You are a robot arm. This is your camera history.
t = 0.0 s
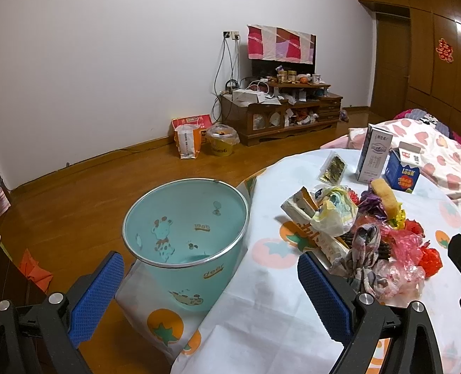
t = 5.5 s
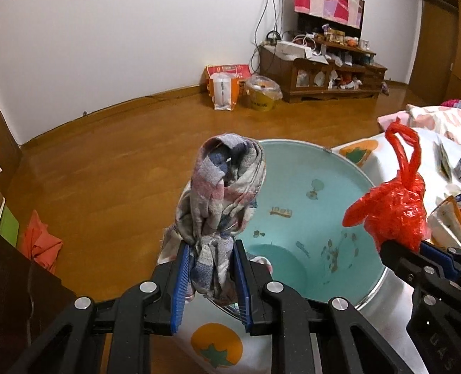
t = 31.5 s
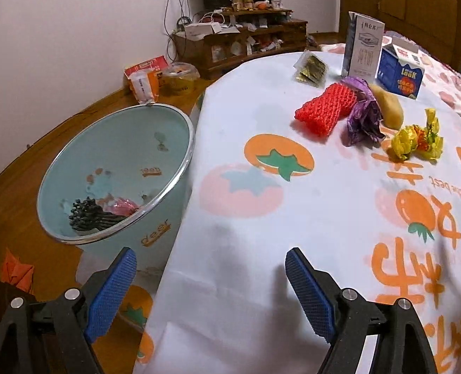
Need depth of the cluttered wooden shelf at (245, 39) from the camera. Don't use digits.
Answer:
five feet
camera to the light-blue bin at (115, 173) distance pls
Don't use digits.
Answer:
one foot
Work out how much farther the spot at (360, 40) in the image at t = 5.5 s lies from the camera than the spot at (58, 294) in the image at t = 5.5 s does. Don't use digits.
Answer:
three feet
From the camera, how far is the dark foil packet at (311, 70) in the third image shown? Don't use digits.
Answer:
one foot
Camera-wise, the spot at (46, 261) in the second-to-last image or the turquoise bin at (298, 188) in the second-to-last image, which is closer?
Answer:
the turquoise bin at (298, 188) in the second-to-last image
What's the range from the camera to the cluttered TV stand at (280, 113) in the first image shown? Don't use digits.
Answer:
seven feet
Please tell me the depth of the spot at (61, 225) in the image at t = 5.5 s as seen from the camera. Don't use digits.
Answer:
three feet
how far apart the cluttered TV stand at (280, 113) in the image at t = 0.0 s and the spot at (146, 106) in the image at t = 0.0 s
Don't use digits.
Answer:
four feet
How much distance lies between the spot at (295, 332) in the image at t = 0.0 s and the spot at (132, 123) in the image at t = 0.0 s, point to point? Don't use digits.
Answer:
seven feet
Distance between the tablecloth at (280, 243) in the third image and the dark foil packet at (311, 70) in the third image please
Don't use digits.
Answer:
one foot
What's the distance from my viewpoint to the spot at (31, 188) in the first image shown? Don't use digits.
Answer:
five feet
